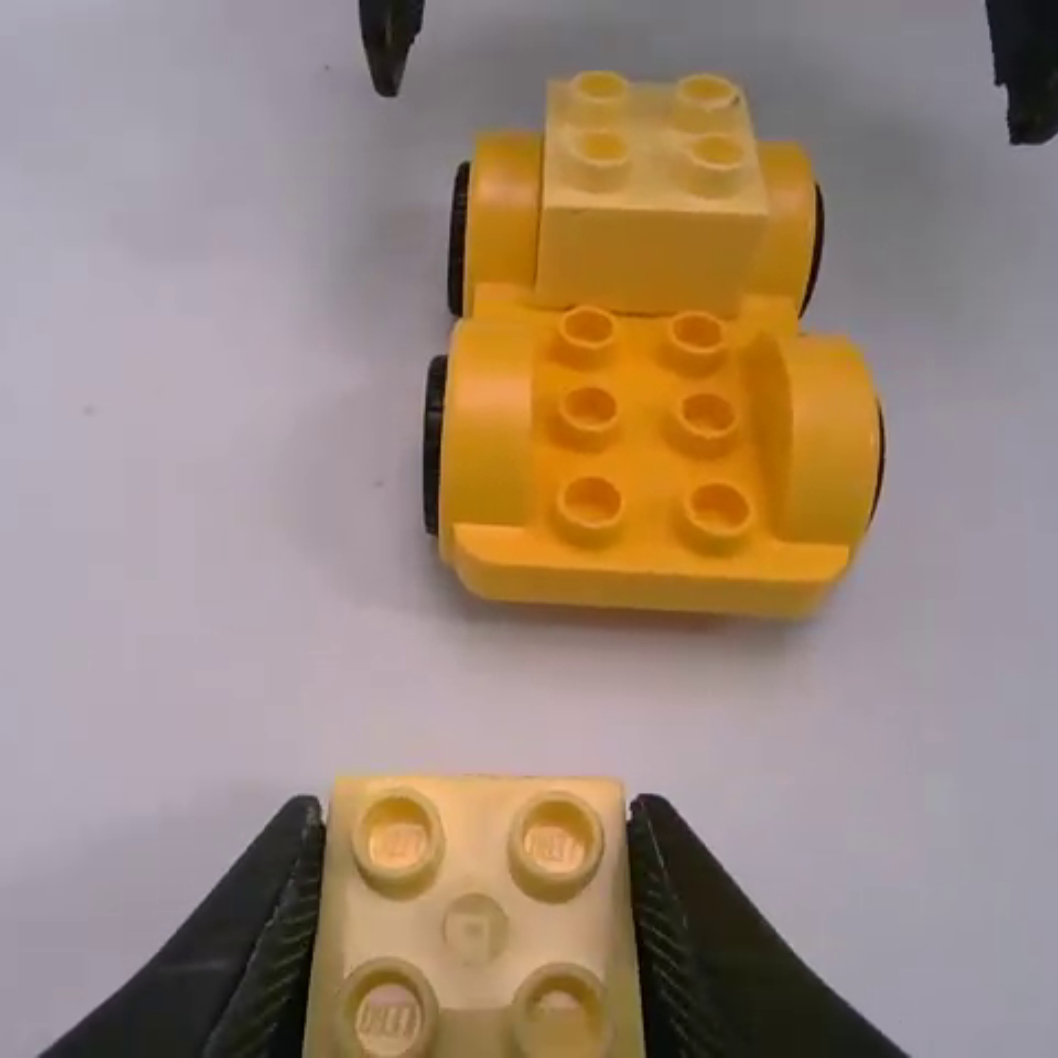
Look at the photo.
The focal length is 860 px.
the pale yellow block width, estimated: 3.2 cm
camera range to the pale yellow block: 12.2 cm
